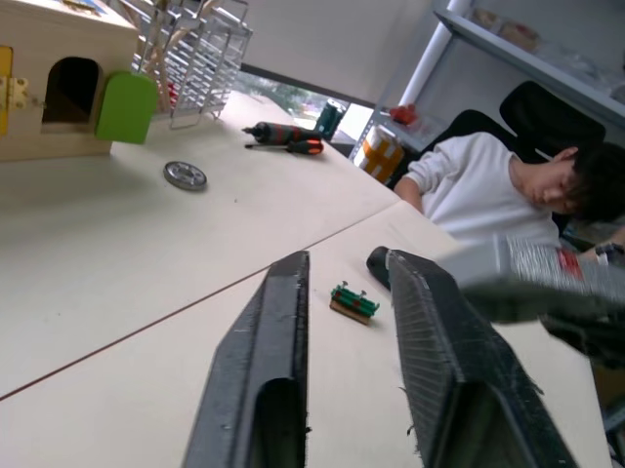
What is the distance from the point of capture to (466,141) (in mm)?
1035

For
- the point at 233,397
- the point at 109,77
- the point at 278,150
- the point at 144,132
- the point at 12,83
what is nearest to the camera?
the point at 233,397

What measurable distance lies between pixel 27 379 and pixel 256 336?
20.1cm

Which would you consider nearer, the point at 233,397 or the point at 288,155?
the point at 233,397

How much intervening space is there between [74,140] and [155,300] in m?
0.197

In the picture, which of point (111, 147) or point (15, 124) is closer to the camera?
point (15, 124)

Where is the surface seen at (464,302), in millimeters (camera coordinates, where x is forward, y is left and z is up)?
(73, -29, -13)

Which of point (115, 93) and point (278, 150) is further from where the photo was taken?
point (278, 150)

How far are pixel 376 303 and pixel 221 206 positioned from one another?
194 mm

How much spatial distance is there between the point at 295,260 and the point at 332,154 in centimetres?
72.6

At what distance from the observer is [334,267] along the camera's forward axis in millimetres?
425

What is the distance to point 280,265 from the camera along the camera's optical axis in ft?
0.287

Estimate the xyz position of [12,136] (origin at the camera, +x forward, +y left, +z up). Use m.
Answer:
(0.312, 0.249, 0.080)

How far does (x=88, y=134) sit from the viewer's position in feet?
1.209

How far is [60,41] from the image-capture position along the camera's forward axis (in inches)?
11.75

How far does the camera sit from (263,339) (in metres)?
0.066

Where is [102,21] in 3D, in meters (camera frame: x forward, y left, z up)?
(0.313, 0.175, 0.175)

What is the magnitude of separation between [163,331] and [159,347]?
1.3 cm

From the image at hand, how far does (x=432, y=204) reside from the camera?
102.7 centimetres

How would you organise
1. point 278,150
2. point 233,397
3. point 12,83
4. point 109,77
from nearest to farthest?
point 233,397 < point 12,83 < point 109,77 < point 278,150

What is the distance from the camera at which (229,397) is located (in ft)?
0.196

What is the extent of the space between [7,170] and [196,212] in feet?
0.516

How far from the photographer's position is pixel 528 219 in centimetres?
96.9
